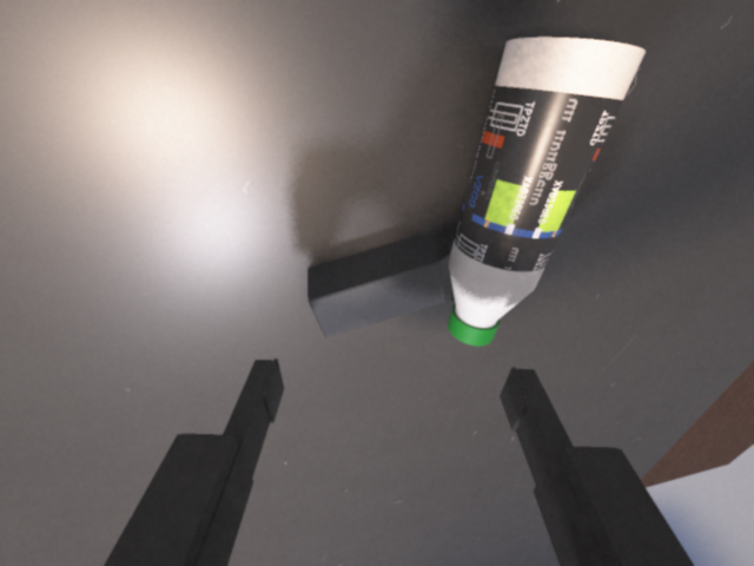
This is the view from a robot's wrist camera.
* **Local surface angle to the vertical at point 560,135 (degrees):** 69°
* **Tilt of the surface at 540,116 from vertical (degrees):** 48°
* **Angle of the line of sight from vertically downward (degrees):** 36°
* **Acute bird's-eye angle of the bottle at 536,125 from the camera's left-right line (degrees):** 84°
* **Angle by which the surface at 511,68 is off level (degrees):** 85°
